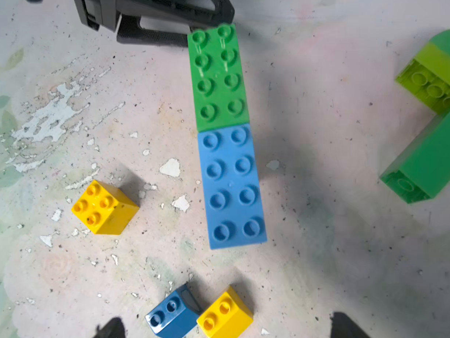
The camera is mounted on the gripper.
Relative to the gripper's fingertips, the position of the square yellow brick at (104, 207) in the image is higher.
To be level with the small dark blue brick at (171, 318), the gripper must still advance 0.068 metres.
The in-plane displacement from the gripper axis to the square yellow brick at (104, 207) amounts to 0.101 metres left and 0.021 metres down.
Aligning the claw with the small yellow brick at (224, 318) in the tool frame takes 0.001 metres right and 0.084 metres down.
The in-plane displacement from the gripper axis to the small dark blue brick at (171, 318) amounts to 0.041 metres left and 0.088 metres down.
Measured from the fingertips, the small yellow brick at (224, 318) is 0.106 metres away.
